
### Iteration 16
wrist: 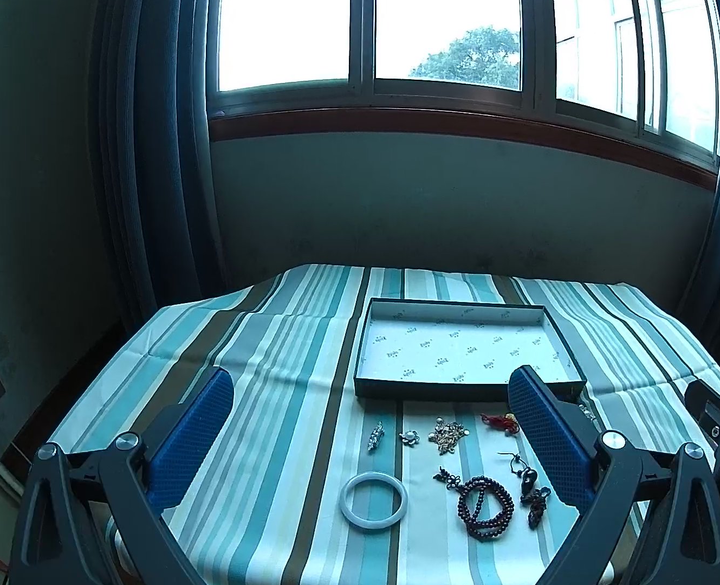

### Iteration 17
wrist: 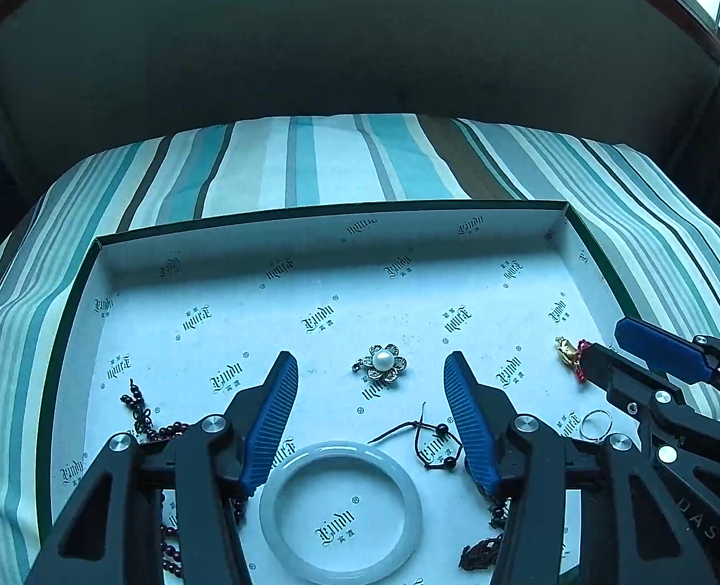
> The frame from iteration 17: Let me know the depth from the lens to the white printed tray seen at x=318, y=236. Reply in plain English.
Estimated at 19.5 centimetres.
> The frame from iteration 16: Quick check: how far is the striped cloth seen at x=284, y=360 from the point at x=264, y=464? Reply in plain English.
It comes to 18.7 centimetres.

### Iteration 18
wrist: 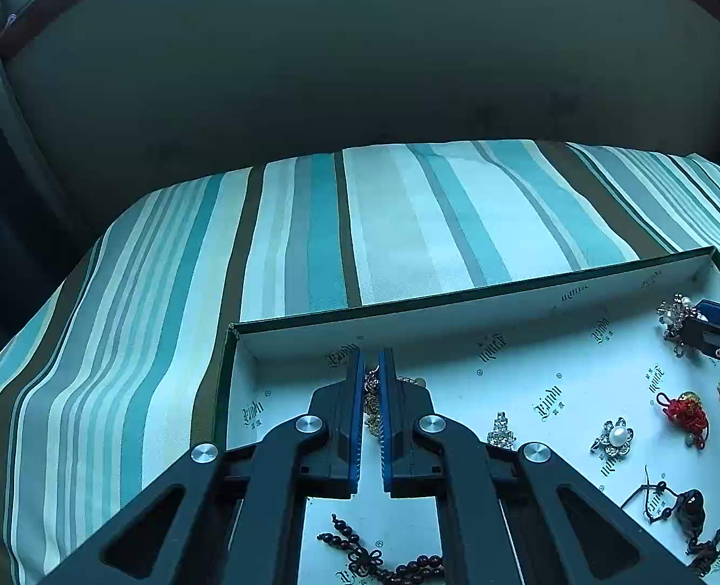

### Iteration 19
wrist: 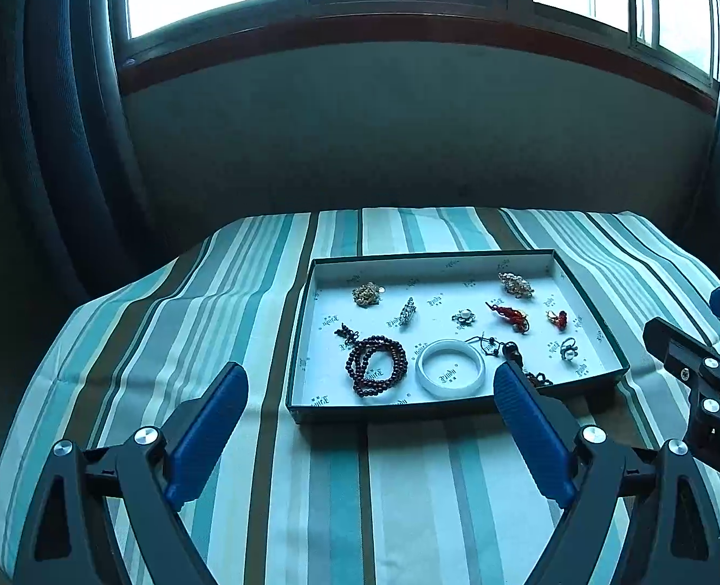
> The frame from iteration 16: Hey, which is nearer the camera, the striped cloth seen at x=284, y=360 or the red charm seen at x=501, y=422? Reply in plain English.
The red charm is closer to the camera.
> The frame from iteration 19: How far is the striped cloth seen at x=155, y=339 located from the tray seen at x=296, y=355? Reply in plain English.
Best guess: 21.0 centimetres.
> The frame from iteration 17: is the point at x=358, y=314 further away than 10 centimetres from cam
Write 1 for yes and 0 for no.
1
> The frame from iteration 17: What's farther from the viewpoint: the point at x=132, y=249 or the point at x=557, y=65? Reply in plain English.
The point at x=557, y=65 is the more distant one.
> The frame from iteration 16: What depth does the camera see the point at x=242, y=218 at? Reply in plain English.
I'd say 102.4 centimetres.
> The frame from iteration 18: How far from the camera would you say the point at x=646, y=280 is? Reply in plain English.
I'd estimate 15.2 centimetres.
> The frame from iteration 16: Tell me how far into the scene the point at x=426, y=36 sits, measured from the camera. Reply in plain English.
Roughly 82.3 centimetres.
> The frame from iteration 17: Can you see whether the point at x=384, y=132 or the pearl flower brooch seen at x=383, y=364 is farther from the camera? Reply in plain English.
The point at x=384, y=132, I'd say.
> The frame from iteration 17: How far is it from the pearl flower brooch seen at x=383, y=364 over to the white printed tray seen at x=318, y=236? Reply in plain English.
Approximately 8.5 centimetres.
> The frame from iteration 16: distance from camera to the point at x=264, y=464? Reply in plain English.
About 33.2 centimetres.
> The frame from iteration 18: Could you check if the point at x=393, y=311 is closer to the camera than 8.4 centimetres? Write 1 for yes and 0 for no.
0
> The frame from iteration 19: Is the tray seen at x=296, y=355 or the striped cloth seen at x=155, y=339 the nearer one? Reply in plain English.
The tray.
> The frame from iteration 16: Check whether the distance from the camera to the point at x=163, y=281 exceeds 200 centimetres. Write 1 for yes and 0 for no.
0
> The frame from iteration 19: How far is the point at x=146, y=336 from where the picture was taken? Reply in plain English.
Looks like 37.2 centimetres.
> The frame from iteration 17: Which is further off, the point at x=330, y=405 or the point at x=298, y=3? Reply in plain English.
The point at x=298, y=3.
